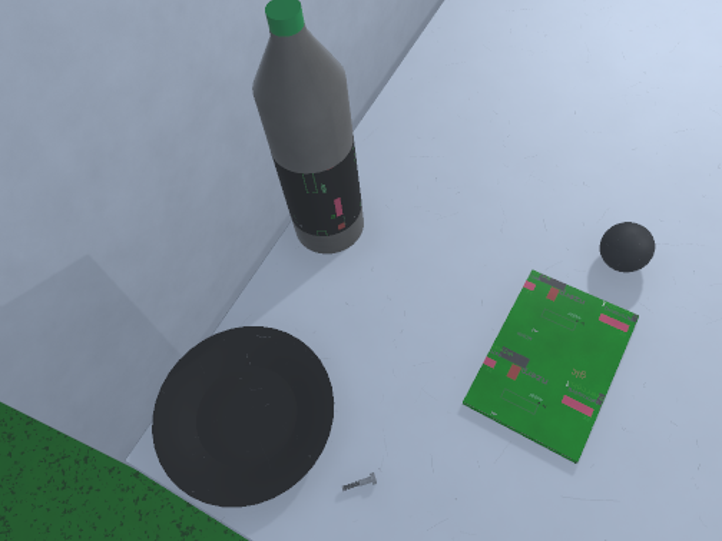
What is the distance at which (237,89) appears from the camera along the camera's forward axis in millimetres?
736

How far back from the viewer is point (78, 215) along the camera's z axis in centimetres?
58.0

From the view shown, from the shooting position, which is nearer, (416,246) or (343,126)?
(343,126)

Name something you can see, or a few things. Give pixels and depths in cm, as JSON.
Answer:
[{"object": "bottle", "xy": [308, 130], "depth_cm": 54.5}, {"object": "book", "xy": [552, 364], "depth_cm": 62.9}, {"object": "plate", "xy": [242, 417], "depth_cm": 63.0}, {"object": "ball", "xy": [626, 246], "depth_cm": 64.5}]

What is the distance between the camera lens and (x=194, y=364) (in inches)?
25.68

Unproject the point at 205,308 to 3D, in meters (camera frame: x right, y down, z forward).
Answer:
(-0.230, 0.057, 0.870)

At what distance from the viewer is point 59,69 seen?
1.643 ft

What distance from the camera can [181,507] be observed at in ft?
4.200

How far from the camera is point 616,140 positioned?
2.571ft

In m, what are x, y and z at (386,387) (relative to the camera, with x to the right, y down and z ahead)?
(0.027, 0.127, 0.639)

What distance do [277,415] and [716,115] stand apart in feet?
2.247

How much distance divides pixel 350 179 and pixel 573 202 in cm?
29.5

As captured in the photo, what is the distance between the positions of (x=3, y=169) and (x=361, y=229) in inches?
15.33

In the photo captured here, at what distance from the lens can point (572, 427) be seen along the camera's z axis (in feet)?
1.952

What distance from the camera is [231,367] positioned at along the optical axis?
0.658 meters

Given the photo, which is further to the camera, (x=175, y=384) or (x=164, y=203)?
(x=164, y=203)

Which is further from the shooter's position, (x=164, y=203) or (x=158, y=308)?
(x=158, y=308)

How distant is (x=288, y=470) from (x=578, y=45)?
28.30 inches
